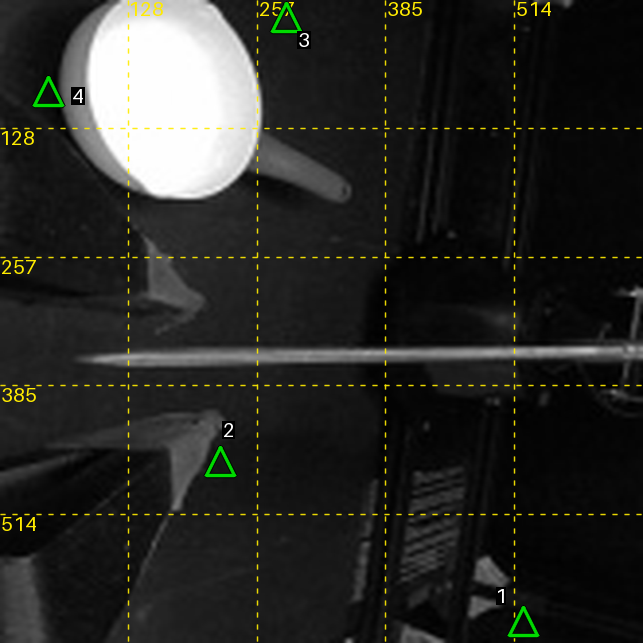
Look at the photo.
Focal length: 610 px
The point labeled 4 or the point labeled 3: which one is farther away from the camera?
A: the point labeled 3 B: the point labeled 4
A
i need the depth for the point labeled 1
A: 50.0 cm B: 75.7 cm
B
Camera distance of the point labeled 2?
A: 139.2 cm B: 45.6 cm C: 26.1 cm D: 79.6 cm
B
